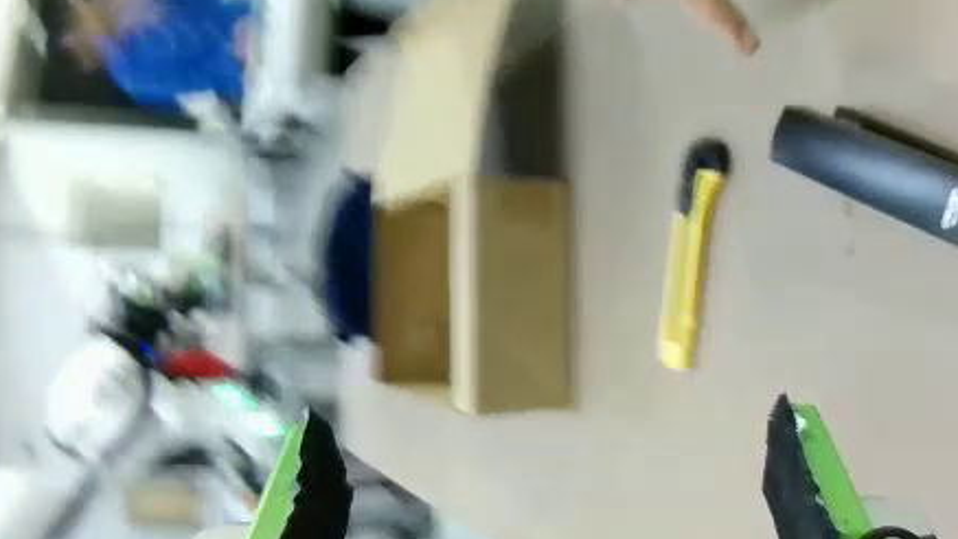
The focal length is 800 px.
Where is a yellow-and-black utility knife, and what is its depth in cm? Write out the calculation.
Pixel: (689, 270)
Endpoints: (670, 366), (710, 139)
Apparent size = √((710 − 670)² + (366 − 139)²) = 230 px
Actual size ≈ 14.5 cm
Distance from the camera = focal length × actual size / apparent size = 800 × 14.5 / 230 = 50.4 cm
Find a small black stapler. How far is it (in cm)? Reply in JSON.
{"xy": [902, 182], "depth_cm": 31.6}
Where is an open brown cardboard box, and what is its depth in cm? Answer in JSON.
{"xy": [470, 283], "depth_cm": 57.8}
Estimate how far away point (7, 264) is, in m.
4.949
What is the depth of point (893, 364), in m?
0.355
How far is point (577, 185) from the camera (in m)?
0.624
